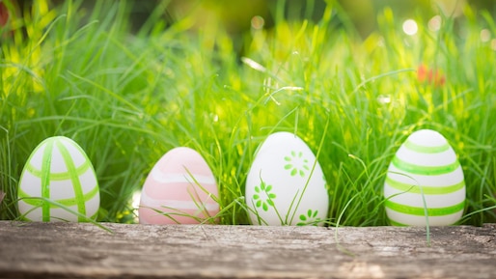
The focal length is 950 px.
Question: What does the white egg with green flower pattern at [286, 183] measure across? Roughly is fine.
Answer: 5 centimetres

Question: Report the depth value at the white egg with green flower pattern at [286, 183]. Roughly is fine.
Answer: 54 centimetres

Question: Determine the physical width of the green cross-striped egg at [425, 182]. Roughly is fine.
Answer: 5 centimetres

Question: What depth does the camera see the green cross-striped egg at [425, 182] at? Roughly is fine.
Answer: 54 centimetres

